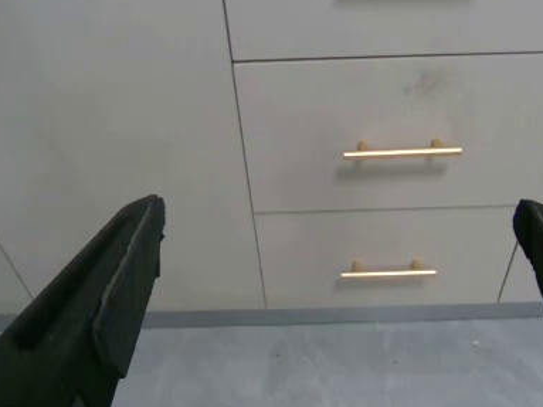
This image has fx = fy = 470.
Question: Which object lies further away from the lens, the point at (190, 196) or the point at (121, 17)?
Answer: Between the point at (190, 196) and the point at (121, 17), the more distant from the lens is the point at (190, 196).

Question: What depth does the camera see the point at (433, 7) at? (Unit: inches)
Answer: In camera coordinates, the point at (433, 7) has a depth of 20.6 inches.

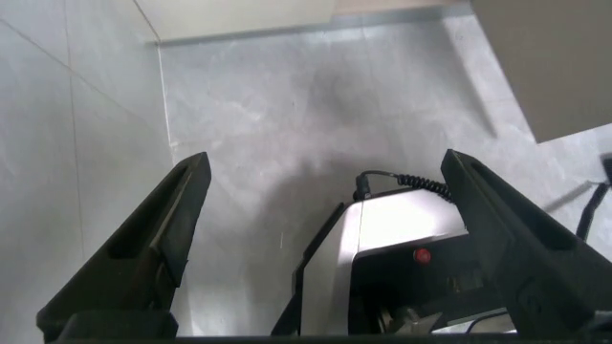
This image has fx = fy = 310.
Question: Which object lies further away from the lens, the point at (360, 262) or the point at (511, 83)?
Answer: Between the point at (360, 262) and the point at (511, 83), the more distant from the lens is the point at (511, 83).

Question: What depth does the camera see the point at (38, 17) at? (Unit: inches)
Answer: In camera coordinates, the point at (38, 17) has a depth of 14.2 inches.

